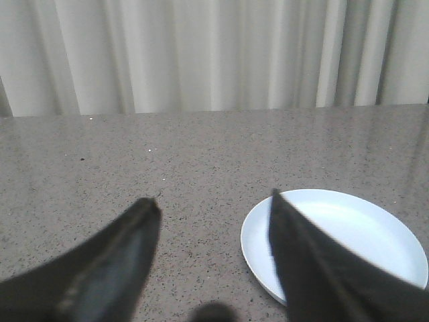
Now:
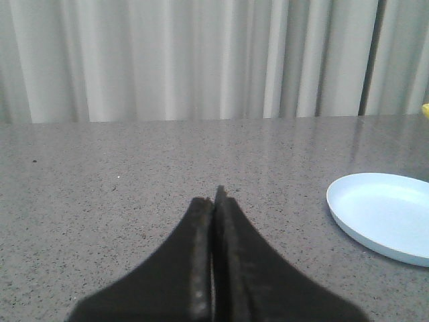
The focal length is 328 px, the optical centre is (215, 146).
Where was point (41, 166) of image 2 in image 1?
[89, 165]
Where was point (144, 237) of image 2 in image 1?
[190, 255]
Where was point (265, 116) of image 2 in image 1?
[318, 105]
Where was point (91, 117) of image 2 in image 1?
[136, 108]
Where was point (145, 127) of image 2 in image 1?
[189, 120]
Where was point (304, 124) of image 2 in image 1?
[364, 114]
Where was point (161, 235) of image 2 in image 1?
[208, 254]
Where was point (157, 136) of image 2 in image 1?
[202, 130]
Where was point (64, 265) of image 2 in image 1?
hidden
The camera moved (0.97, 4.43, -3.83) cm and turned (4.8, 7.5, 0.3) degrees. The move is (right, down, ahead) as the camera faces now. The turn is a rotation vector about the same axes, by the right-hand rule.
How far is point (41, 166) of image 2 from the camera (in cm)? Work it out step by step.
In image 1: (89, 165)
Lens distortion: small
Corrected for the turn = (89, 165) rotated by (-4.8, -7.5, -0.3) degrees = (36, 196)
Disparity in y = 196 − 166 = 30 px
Pixels from centre = 196 − 146 = 50 px
Depth = (focal length × move down − pixels from centre × move ahead) ÷ disparity = (328 × 4.43 − 50 × (-3.83)) ÷ 30 = (1453.04 − (-191.5)) ÷ 30 = 1644.54 ÷ 30 = 54.8 cm
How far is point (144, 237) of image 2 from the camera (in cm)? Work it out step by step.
In image 1: (190, 255)
Lens distortion: small
Corrected for the turn = (190, 255) rotated by (-4.8, -7.5, -0.3) degrees = (145, 289)
Disparity in y = 289 − 237 = 52 px
Pixels from centre = 289 − 146 = 143 px
Depth = (focal length × move down − pixels from centre × move ahead) ÷ disparity = (328 × 4.43 − 143 × (-3.83)) ÷ 52 = (1453.04 − (-547.69)) ÷ 52 = 2000.73 ÷ 52 = 38.5 cm
